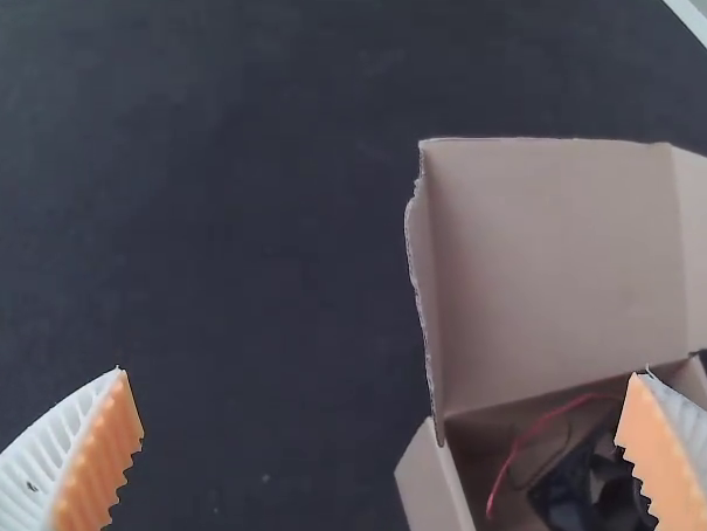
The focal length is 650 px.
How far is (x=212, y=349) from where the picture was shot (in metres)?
0.39

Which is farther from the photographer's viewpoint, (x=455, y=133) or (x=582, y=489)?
(x=455, y=133)

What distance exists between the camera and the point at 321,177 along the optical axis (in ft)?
1.61

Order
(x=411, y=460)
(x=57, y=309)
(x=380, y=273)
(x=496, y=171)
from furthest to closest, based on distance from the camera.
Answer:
(x=380, y=273)
(x=57, y=309)
(x=411, y=460)
(x=496, y=171)

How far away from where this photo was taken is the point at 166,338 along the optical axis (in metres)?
0.39

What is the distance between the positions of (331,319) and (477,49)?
370 millimetres

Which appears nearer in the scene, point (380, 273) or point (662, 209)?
point (662, 209)

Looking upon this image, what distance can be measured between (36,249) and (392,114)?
0.32 metres

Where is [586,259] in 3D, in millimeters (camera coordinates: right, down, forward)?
(117, -4, 308)

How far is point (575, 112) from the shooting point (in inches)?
23.58

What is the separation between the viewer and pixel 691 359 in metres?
0.33

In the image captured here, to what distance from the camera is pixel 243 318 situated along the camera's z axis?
0.41 metres

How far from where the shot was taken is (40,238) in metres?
0.42

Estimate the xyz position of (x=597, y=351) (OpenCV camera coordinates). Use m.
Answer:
(0.125, 0.044, 0.309)

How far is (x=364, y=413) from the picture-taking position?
0.38m

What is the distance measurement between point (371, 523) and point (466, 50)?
48.2cm

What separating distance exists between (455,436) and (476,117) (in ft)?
1.10

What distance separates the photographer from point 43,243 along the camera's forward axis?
41.8 cm

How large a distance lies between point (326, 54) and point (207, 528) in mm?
440

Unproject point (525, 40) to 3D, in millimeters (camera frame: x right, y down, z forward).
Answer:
(191, -257, 669)

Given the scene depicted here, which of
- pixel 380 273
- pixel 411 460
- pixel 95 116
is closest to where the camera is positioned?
pixel 411 460

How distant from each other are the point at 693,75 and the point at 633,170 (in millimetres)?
533

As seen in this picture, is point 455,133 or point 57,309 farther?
point 455,133
